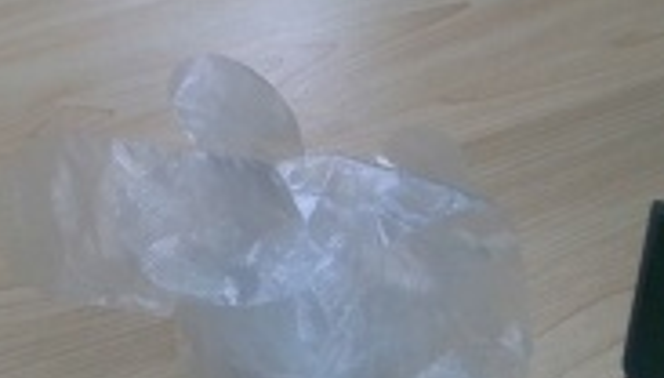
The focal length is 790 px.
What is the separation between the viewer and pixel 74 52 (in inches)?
12.10

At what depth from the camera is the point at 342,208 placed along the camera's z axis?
6.63 inches

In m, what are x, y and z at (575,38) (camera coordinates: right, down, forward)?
(0.102, -0.065, 0.358)

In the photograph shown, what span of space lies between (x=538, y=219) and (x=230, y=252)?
14.7 cm

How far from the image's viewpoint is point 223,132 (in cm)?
16.9

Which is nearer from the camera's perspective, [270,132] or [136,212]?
[136,212]

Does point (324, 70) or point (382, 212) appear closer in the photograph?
point (382, 212)

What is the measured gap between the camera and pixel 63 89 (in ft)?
0.953

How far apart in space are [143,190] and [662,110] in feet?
0.796

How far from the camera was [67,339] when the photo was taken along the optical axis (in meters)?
0.214

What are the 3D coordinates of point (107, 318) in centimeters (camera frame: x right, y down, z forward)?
(-6.5, 3.7, 22.1)

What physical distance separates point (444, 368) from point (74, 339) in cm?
10.3

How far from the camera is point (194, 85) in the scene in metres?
0.179

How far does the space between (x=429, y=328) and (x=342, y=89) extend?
15.3 cm

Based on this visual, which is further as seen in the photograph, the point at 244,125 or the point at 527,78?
the point at 527,78

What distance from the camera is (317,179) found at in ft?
0.563

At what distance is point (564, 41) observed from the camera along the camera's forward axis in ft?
1.167
